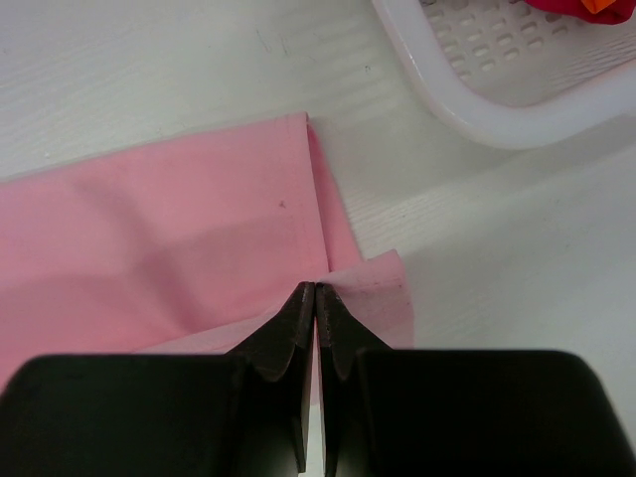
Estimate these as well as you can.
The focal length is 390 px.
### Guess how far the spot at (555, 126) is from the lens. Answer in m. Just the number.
0.127

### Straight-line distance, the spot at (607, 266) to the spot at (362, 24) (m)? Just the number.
0.205

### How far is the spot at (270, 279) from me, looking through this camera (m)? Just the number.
0.224

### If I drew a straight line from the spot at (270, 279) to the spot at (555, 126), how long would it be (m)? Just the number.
0.154

